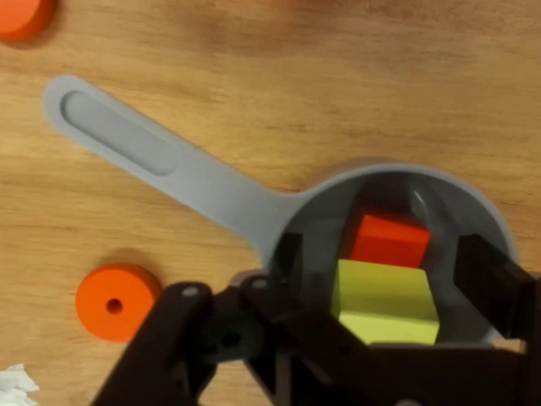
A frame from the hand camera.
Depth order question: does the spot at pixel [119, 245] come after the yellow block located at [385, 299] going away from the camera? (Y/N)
Y
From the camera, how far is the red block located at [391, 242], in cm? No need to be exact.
17
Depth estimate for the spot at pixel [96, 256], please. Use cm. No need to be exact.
20
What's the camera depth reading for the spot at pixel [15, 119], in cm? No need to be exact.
19
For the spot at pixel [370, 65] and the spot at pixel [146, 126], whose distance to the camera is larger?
spot at pixel [370, 65]
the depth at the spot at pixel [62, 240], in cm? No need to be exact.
20
